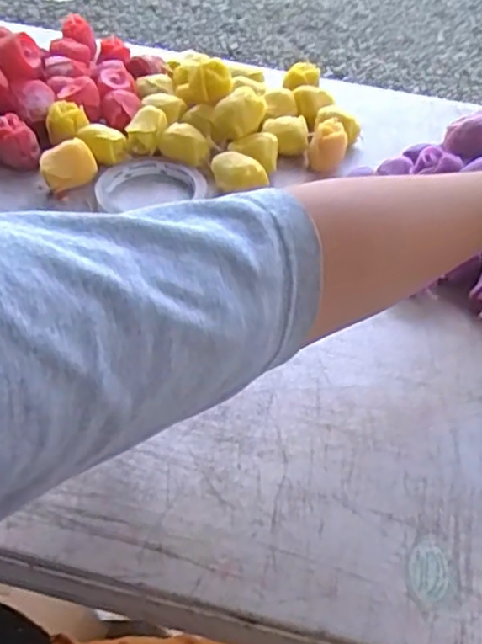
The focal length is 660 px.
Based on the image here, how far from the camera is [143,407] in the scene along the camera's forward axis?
25.3cm

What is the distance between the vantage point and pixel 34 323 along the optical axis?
8.02 inches

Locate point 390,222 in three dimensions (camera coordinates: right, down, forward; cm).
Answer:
(8.1, -5.4, 35.3)

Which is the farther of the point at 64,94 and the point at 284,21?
the point at 284,21

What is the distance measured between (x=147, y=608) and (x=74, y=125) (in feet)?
1.31

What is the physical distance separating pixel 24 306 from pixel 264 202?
0.424 ft

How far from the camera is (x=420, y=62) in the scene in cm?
221.1

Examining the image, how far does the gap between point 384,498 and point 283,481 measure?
0.195ft

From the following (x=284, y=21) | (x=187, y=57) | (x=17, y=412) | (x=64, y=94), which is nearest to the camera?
(x=17, y=412)

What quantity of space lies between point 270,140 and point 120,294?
38.3 centimetres

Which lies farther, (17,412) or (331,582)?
(331,582)

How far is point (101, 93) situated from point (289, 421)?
14.48 inches

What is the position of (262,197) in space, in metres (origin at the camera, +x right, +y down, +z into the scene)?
(0.010, -0.057, 0.301)

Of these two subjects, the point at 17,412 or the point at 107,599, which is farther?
the point at 107,599

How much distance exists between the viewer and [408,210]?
0.36m

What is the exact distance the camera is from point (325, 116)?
23.62 inches

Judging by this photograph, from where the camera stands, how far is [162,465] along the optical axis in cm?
38.4

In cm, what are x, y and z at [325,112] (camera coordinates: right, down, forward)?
(7.9, -19.5, 60.8)

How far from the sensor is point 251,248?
27.9 cm

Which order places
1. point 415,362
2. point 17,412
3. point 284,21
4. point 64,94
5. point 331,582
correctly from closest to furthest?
point 17,412 < point 331,582 < point 415,362 < point 64,94 < point 284,21

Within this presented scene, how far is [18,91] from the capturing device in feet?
1.91

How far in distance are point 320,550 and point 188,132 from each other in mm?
374

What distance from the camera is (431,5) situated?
2.53 metres
